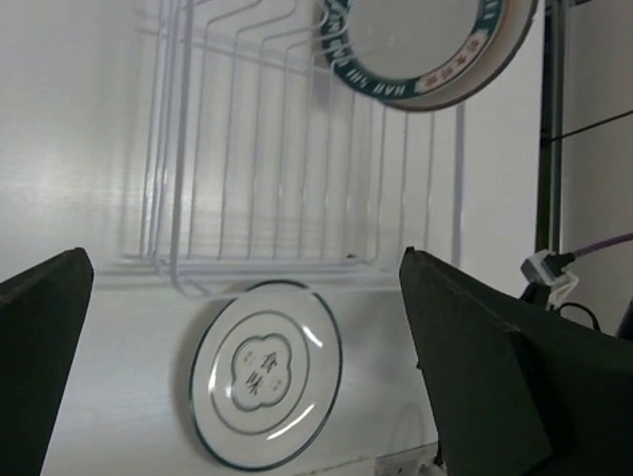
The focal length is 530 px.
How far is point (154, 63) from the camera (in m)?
0.45
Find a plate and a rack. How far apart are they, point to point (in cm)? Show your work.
Plate: at (266, 373), depth ≈ 51.0 cm
Rack: at (283, 174), depth ≈ 53.0 cm
Offset across the image ≈ 19.5 cm
Depth offset = 53.0 - 51.0 = 2.0 cm
Total distance = √(offset across the image² + depth offset²) = √(19.5² + 2.0²) = 19.6 cm
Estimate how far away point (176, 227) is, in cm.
45.4
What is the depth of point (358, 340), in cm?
58.7
